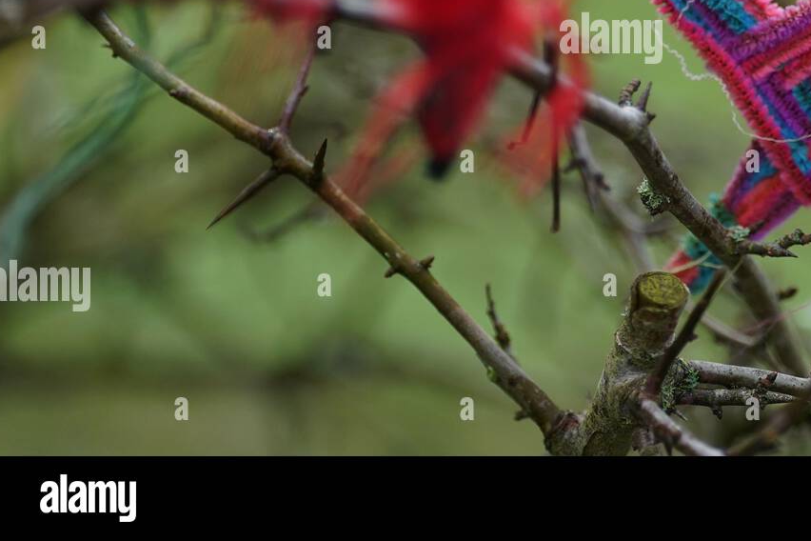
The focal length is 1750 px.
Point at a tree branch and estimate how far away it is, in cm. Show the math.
Position in the image: (351, 217)
Edges: (95, 12), (563, 417)
Span in the image = √((563 − 95)² + (417 − 12)²) = 619 px
True span ≈ 13.7 cm
Distance from the camera = focal length × true span / span in the image = 1750 × 13.7 / 619 = 38.7 cm
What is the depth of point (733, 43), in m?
0.358
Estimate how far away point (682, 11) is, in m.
0.354
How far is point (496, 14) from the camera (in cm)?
29.2
